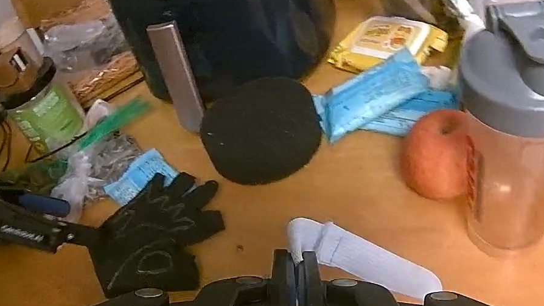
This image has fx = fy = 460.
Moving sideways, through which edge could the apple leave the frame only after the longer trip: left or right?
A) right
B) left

B

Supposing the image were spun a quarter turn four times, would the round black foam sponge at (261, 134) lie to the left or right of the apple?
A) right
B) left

B

